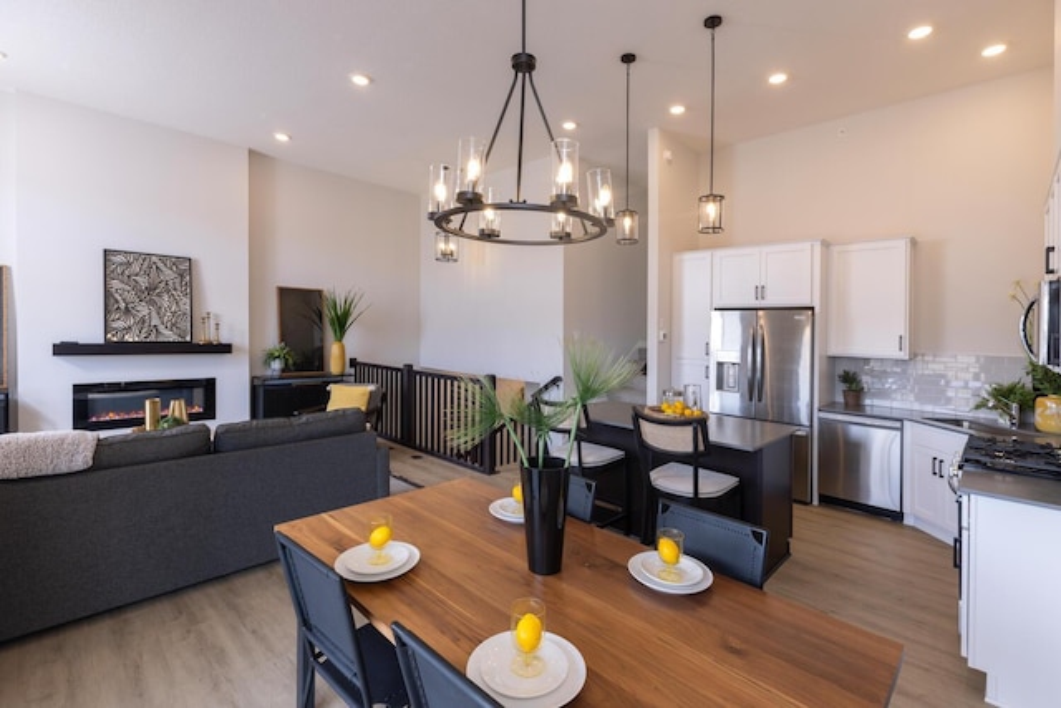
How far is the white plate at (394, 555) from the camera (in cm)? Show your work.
Endpoints: (333, 567), (420, 557)
Actual span ≈ 27.2 cm
Apparent span = sqrt((420 - 333)^2 + (567 - 557)^2) = 88 px
Focal length ≈ 500 px
Distance = focal length * actual span / apparent span = 500 * 27.2 / 88 = 154.5 cm
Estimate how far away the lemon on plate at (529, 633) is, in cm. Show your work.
Endpoints: (528, 613), (528, 654)
Actual span ≈ 9.1 cm
Apparent span = 654 - 613 = 41 px
Distance = focal length * actual span / apparent span = 500 * 9.1 / 41 = 111.0 cm
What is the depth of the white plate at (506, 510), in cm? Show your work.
Endpoints: (488, 510), (523, 510)
Actual span ≈ 14.4 cm
Apparent span = 523 - 488 = 35 px
Distance = focal length * actual span / apparent span = 500 * 14.4 / 35 = 205.7 cm
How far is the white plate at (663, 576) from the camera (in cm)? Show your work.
Endpoints: (627, 567), (713, 579)
Actual span ≈ 25.7 cm
Apparent span = sqrt((713 - 627)^2 + (579 - 567)^2) = 87 px
Distance = focal length * actual span / apparent span = 500 * 25.7 / 87 = 147.7 cm
